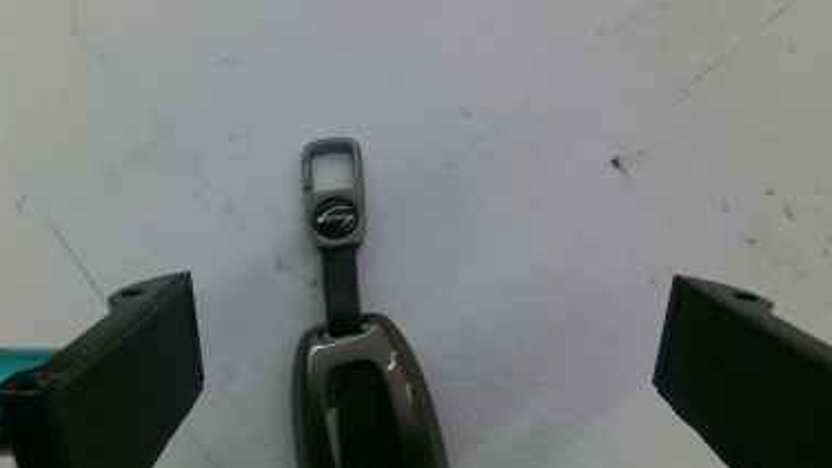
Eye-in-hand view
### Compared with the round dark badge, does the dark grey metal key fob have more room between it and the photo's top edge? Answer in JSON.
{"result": "yes"}

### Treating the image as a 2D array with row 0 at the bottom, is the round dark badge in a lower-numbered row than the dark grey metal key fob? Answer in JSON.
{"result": "no"}

